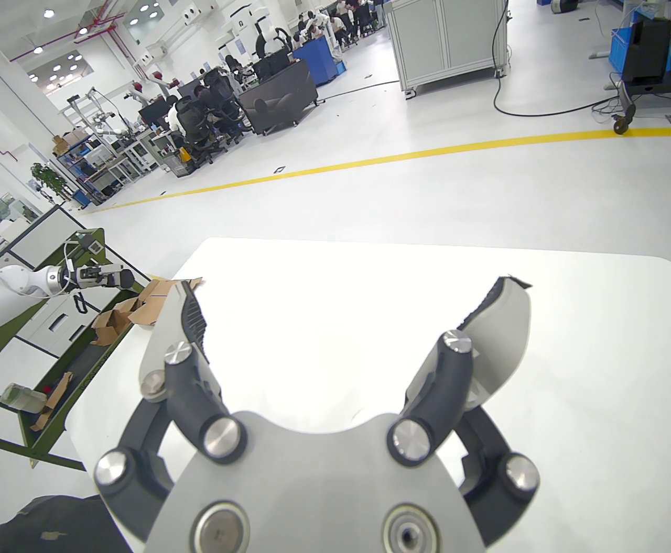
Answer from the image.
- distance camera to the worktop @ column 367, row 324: 0.39 metres.
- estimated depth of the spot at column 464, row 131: 1.79 metres.
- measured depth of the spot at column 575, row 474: 0.20 metres.
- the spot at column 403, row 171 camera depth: 1.74 metres.
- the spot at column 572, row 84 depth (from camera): 1.68 metres.
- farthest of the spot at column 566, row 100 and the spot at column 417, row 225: The spot at column 566, row 100.
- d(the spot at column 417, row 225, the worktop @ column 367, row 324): 1.09 metres.
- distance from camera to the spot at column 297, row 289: 0.51 metres.
